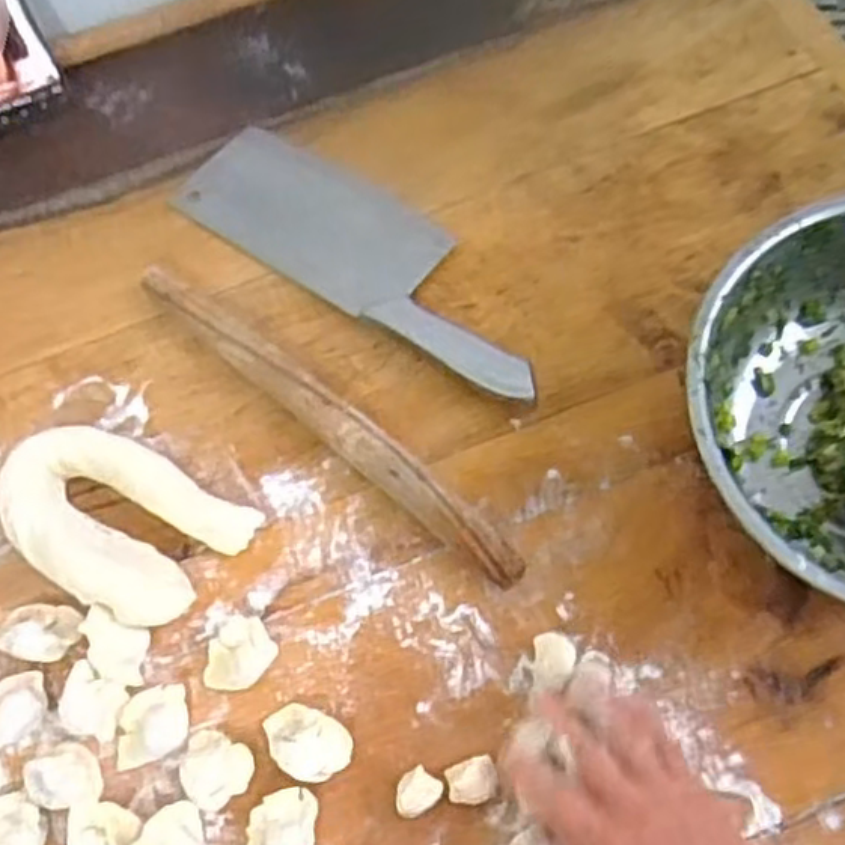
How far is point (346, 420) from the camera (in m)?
0.596
